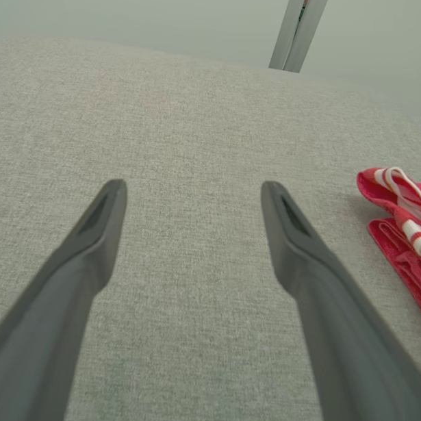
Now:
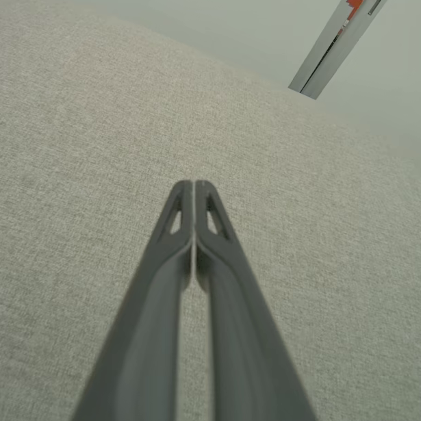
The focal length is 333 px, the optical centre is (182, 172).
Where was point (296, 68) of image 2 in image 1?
[273, 42]
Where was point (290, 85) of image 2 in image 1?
[271, 62]
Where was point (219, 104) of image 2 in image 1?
[186, 97]
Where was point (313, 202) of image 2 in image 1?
[293, 171]
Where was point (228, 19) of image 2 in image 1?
[192, 14]
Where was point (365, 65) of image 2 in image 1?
[339, 25]
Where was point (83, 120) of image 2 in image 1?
[51, 143]
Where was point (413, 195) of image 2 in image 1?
[401, 141]
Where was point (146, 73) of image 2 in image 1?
[109, 85]
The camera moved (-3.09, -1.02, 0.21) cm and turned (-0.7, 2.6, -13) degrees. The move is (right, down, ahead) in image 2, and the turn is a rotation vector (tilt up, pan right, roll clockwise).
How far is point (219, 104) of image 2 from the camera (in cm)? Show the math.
Match in image 1: (186, 97)
Lens distortion: small
Without the rotation = (186, 97) rotated by (0.7, -2.6, 13) degrees = (188, 94)
Shift in x = 188 − 219 = -31 px
Pixels from centre = 188 − 182 = 6 px
Depth = (focal length × move right − pixels from centre × move ahead) ÷ shift = (333 × (-3.09) − 6 × 0.21) ÷ (-31) = (-1028.97 − 1.26) ÷ (-31) = -1030.23 ÷ (-31) = 33.2 cm
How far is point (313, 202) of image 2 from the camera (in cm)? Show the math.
Match in image 1: (293, 171)
Lens distortion: small
Without the rotation = (293, 171) rotated by (0.7, -2.6, 13) degrees = (274, 190)
Shift in x = 274 − 313 = -39 px
Pixels from centre = 274 − 182 = 92 px
Depth = (focal length × move right − pixels from centre × move ahead) ÷ shift = (333 × (-3.09) − 92 × 0.21) ÷ (-39) = (-1028.97 − 19.32) ÷ (-39) = -1048.29 ÷ (-39) = 26.9 cm
